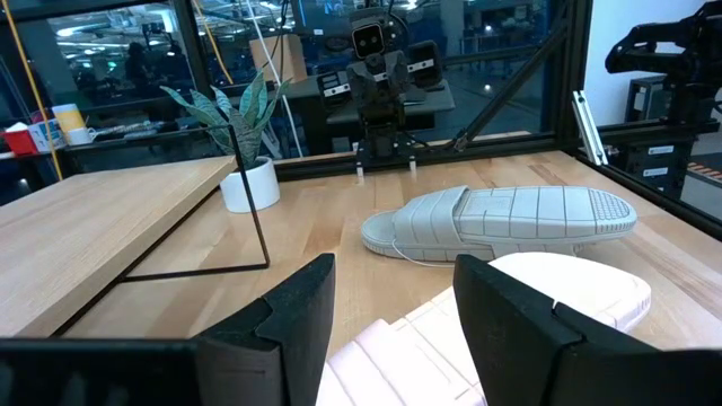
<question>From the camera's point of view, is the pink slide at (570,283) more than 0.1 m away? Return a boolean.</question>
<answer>True</answer>
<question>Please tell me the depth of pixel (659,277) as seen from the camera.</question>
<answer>0.35 m.</answer>
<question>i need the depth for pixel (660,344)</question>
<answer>0.28 m.</answer>
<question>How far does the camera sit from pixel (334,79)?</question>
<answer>0.55 m.</answer>
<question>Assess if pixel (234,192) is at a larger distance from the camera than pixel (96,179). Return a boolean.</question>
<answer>True</answer>
